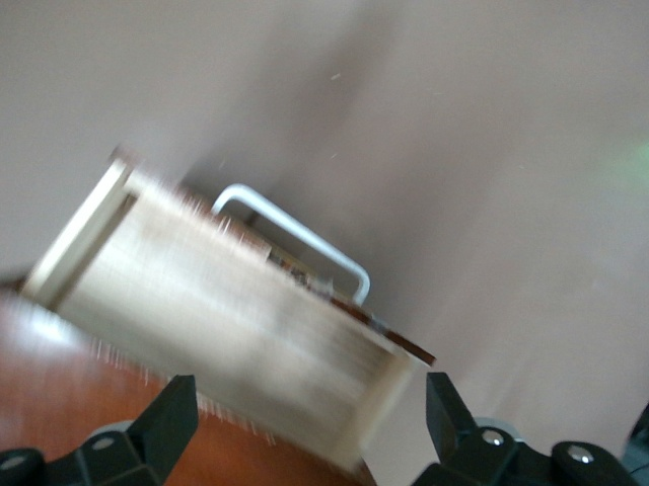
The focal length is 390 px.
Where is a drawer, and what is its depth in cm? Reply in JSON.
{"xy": [233, 324], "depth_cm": 37.9}
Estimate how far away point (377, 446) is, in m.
0.56
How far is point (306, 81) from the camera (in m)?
0.51
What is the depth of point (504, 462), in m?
0.10
